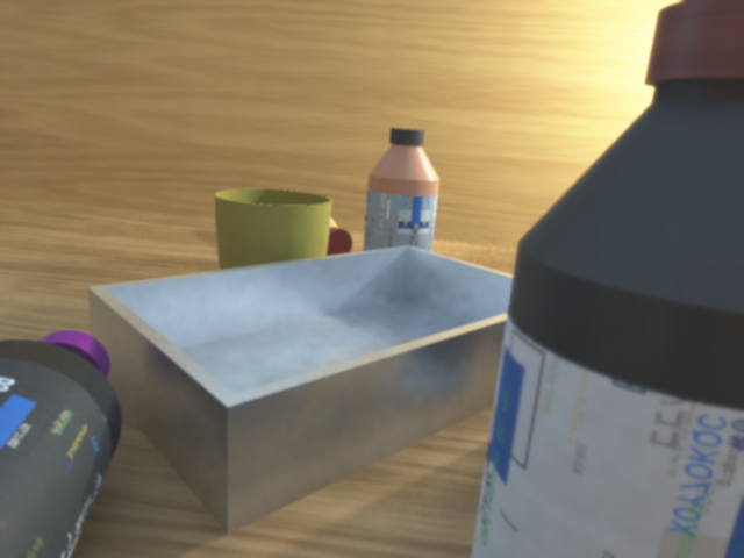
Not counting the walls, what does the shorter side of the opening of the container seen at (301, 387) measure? 5in
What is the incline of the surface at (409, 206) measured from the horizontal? 90 degrees
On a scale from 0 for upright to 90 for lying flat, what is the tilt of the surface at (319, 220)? 2 degrees
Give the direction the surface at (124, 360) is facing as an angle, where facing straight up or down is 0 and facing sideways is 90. 90 degrees
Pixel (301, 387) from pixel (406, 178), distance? 12in
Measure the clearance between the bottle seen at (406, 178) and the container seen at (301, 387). 2in
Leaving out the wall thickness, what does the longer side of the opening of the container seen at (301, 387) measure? 8in
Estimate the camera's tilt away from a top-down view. 74 degrees
